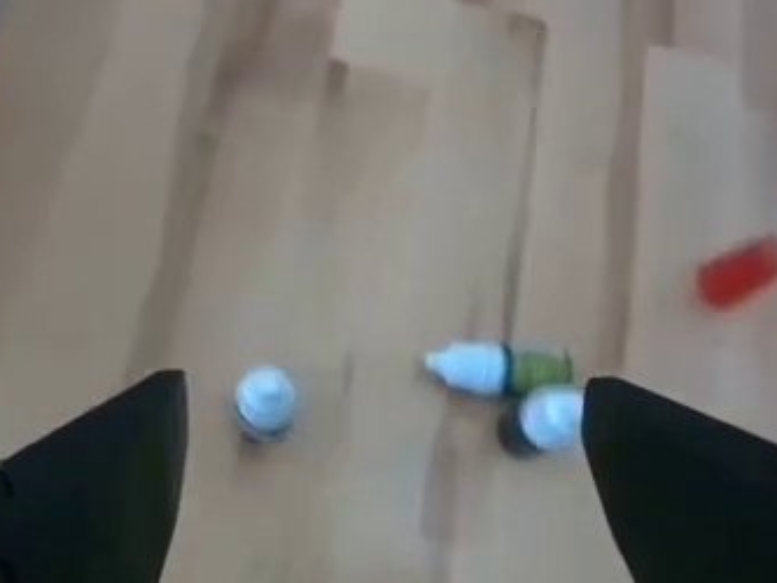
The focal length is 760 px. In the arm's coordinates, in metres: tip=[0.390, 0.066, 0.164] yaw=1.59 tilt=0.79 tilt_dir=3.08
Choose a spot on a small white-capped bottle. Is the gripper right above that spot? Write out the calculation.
Small white-capped bottle: at (262, 392)
Where the gripper would land: (317, 528)
Gap right in the image ≈ -0.019 m
Gap up in the image ≈ 0.032 m
Image right, in the arm's axes = (cos(yaw), sin(yaw)) = (cos(1.59), sin(1.59)) = (-0.019, 1.000)
Image up, in the arm's axes = (-sin(yaw), cos(yaw)) = (-1.000, -0.019)
Move = gap right · image right + gap up · image up = -0.019 · (-0.019, 1.000) + 0.032 · (-1.000, -0.019) = (-0.032, -0.020) m
Target = tip + move = (0.390, 0.066) + (-0.032, -0.020) = (0.358, 0.046) m
Length of the move = √((-0.032)² + (-0.020)²) = 0.038 m
Lined up (within 0.02 m)? 0.038 ≥ 0.02, so no
